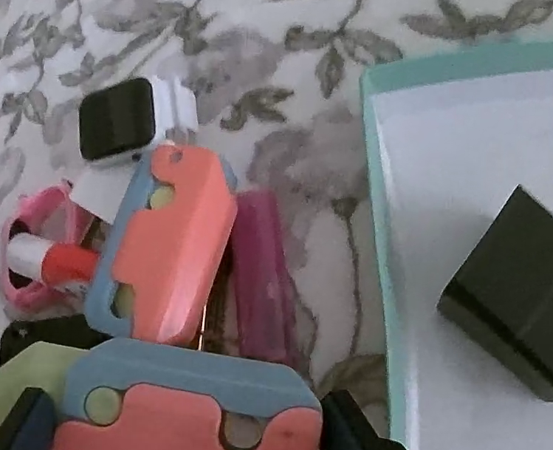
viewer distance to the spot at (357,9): 20.4 cm
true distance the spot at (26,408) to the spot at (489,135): 17.5 cm
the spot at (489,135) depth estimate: 16.0 cm
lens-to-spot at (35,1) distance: 33.4 cm
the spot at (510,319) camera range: 10.9 cm
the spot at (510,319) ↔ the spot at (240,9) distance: 20.0 cm
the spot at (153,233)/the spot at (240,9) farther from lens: The spot at (240,9)
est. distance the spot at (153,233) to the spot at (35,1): 33.1 cm
